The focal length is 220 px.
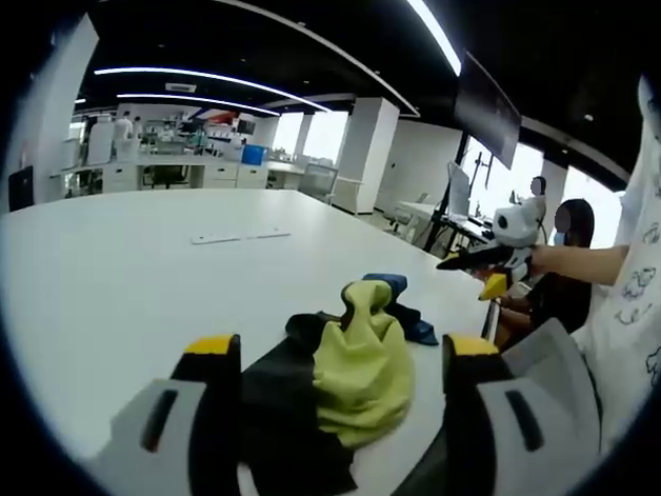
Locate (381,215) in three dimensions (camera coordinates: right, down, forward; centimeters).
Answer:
(123.9, -79.3, 525.7)

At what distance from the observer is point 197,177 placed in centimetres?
218.2

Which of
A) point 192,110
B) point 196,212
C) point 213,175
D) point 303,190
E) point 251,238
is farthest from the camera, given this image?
point 192,110

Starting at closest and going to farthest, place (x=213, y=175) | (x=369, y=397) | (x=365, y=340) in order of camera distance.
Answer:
(x=369, y=397) < (x=365, y=340) < (x=213, y=175)

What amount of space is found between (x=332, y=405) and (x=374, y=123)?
476.8cm

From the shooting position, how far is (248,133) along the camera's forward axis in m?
4.703

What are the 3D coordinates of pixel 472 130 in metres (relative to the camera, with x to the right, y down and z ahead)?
(0.553, -0.463, 0.648)

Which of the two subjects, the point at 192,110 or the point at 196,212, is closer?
the point at 196,212

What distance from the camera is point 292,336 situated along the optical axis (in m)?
0.283

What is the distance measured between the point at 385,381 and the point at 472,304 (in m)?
0.425

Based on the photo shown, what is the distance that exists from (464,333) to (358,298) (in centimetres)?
28.1

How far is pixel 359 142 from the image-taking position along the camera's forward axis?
14.039 feet

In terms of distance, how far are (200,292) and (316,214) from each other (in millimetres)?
687

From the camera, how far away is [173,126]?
410.7 centimetres

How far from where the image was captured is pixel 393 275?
344mm

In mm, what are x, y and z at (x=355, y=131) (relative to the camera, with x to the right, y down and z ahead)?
(520, -2529, 4313)

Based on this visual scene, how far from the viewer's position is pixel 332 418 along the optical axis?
0.162 m

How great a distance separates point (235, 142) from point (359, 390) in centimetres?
325.1

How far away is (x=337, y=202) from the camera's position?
14.557 feet

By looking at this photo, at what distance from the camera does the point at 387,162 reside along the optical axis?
516.8 cm

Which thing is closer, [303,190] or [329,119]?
[303,190]

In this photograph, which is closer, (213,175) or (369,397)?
(369,397)

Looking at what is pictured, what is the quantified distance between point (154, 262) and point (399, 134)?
576.2 cm
